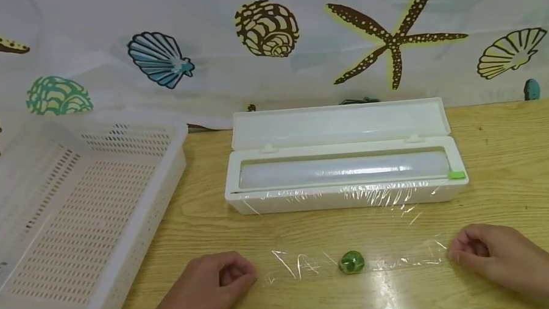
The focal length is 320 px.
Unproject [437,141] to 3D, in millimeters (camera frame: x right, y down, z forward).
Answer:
(242, -22, 454)

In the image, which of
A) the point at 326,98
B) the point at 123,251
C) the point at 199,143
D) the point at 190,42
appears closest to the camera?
the point at 123,251

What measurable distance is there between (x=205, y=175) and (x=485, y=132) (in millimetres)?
507

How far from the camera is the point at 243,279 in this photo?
43.5 centimetres

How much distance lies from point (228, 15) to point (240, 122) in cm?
17.2

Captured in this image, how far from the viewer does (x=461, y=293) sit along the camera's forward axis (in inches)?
15.94

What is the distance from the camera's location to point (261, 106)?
0.603 metres

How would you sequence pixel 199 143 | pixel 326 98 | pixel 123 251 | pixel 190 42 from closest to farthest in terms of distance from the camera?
1. pixel 123 251
2. pixel 190 42
3. pixel 326 98
4. pixel 199 143

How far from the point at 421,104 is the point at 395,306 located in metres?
0.329

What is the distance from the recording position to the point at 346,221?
1.610 feet

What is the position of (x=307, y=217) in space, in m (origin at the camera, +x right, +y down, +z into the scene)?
(0.051, 0.110, 0.505)

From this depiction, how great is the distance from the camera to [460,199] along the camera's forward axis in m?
0.478

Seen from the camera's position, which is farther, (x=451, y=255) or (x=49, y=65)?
(x=49, y=65)

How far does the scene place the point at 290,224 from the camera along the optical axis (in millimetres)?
505

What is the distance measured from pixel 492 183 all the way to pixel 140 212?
526mm

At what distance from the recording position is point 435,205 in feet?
1.577

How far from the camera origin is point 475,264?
37.3 centimetres

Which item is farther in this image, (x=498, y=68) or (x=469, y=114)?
(x=469, y=114)

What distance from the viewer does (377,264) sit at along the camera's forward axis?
0.444m

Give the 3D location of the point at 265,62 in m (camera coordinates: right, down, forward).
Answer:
(-0.013, -0.152, 0.489)

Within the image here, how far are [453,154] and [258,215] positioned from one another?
0.315m

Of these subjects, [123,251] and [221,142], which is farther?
[221,142]

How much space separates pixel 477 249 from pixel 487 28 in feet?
1.134
